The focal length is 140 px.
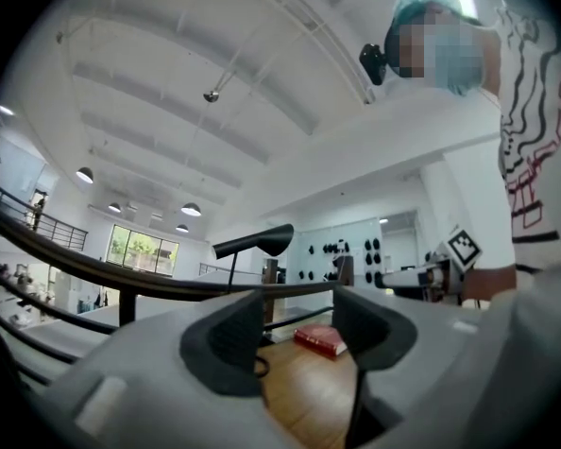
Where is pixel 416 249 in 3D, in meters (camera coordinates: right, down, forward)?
(3.665, 0.721, 2.894)

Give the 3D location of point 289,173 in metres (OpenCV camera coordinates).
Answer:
(0.167, -0.999, 2.677)

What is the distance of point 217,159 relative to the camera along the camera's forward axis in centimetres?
341.0

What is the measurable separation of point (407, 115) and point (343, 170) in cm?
113.7

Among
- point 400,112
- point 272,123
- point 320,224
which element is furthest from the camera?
point 320,224

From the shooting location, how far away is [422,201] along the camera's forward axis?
2209 millimetres

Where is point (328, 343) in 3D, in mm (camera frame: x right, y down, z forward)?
(213, 573, 546)

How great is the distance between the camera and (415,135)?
3.287 feet

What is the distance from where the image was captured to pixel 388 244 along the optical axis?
3550 mm

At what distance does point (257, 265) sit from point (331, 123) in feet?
11.251

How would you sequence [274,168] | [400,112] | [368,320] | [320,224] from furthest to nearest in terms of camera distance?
1. [320,224]
2. [274,168]
3. [400,112]
4. [368,320]

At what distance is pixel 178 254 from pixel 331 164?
6.606 m

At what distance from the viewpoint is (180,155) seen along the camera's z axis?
10.498 feet

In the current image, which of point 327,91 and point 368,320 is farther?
point 327,91

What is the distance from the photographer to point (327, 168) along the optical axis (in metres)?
1.960

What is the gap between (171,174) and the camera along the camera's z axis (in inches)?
145.02

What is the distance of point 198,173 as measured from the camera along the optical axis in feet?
12.290

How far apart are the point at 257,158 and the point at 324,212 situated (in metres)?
2.421

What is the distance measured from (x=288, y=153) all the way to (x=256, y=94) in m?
1.376

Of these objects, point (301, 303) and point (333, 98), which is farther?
point (301, 303)

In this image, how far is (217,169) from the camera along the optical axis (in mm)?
3788

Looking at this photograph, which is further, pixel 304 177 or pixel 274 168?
pixel 274 168

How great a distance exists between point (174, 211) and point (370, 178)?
6.790m
